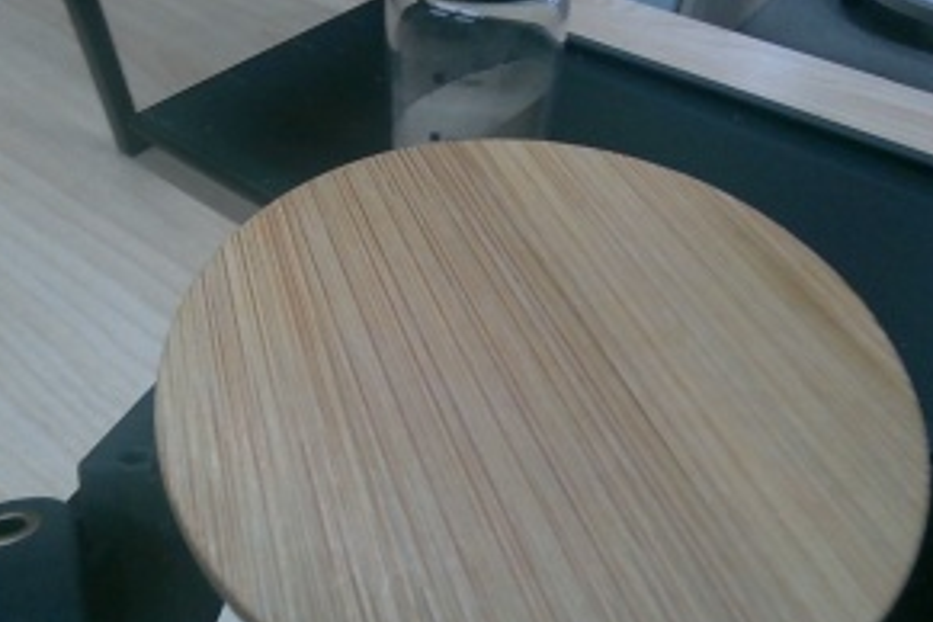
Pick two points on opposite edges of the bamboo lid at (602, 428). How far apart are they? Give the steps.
True span ≈ 7.7 cm
Edges: (158, 428), (921, 428)
Span in pixels = 921 - 158 = 763 px
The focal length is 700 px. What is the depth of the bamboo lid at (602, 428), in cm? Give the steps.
Distance = focal length * true span / span in pixels = 700 * 7.7 / 763 = 7.1 cm
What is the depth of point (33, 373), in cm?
21.5
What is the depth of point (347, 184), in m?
0.095
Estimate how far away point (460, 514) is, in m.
0.064
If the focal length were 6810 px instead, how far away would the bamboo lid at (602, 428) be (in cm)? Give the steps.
Distance = focal length * true span / span in pixels = 6810 * 7.7 / 763 = 68.7 cm
